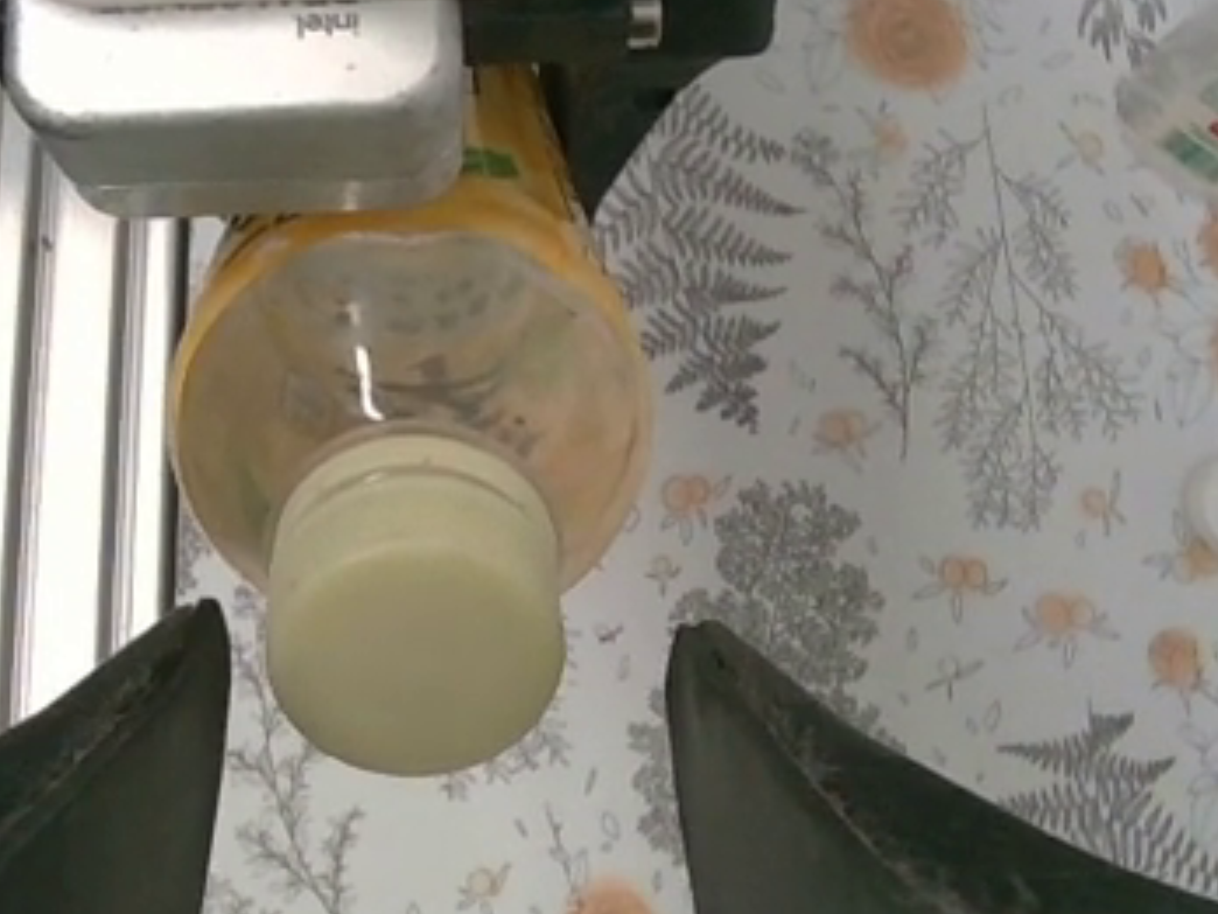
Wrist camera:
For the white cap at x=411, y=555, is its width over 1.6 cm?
yes
